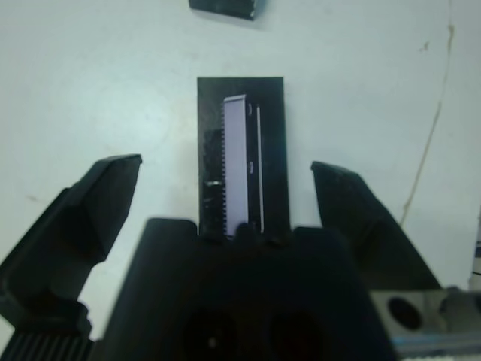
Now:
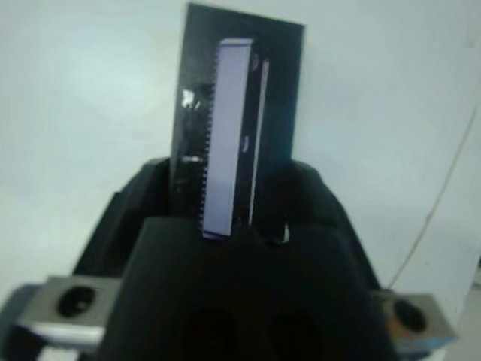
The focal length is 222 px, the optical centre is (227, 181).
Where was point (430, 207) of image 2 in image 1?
[407, 196]
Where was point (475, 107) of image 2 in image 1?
[440, 97]
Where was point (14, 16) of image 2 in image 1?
[54, 92]
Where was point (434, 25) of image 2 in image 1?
[383, 36]
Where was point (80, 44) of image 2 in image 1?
[100, 106]
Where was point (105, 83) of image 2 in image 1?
[119, 130]
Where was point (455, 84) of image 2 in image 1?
[413, 82]
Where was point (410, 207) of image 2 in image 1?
[386, 197]
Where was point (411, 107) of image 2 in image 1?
[370, 109]
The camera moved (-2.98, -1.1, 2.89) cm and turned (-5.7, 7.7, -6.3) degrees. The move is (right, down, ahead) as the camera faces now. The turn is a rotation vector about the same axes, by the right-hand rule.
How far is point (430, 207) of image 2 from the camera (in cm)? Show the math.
Match in image 1: (407, 196)
Lens distortion: small
With the camera's turn undone = (407, 196) rotated by (5.7, -7.7, 6.3) degrees = (360, 190)
Parallax in x = 360 - 430 = -70 px
Pixels from centre = 360 - 227 = 133 px
Depth = (focal length * move right - pixels from centre * move ahead) / parallax = (222 * (-2.98) - 133 * 2.89) / (-70) = (-661.56 - 384.37) / (-70) = -1045.93 / (-70) = 14.9 cm
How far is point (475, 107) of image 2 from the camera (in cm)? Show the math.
Match in image 1: (440, 97)
Lens distortion: too large to triangulate
Depth: about 15.0 cm
